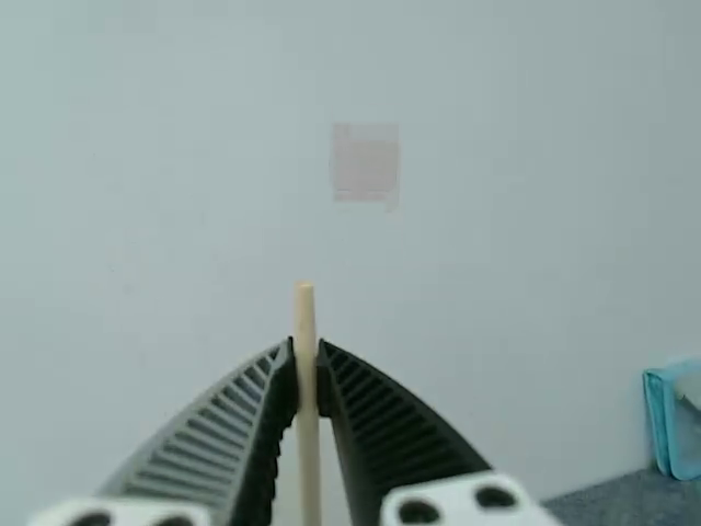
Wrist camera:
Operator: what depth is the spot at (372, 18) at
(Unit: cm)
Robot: 41.8 cm
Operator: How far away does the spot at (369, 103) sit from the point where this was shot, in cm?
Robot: 42.7 cm
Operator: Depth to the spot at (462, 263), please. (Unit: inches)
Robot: 18.9 in
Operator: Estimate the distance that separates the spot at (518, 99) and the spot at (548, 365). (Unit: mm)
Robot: 278 mm
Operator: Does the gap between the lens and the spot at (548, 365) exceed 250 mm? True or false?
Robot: True
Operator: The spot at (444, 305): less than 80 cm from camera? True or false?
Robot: True
